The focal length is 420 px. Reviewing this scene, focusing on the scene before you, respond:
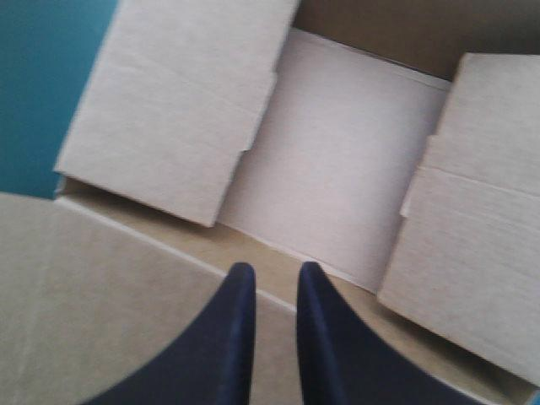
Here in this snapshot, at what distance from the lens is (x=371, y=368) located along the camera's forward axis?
2.74 inches

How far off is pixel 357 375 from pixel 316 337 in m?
0.02

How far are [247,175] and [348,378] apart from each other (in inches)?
10.82

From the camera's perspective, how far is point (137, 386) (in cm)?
6.3

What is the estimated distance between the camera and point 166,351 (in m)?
0.07

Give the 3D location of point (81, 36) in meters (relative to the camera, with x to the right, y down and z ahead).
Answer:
(-0.166, -0.130, 0.373)

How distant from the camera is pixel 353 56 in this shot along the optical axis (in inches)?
13.41

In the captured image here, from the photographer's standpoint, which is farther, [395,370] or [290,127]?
[290,127]

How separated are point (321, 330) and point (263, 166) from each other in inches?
10.10

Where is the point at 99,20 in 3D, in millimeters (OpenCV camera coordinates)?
(-150, -144, 372)

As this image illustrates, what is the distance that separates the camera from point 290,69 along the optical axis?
34.8cm

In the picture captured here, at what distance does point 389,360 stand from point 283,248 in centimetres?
25.3

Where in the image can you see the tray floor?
(337, 169)

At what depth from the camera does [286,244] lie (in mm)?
324

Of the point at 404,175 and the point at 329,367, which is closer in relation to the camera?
the point at 329,367

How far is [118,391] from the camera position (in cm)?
6.2

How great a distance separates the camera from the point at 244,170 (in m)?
0.34

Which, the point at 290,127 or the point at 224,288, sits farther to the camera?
the point at 290,127
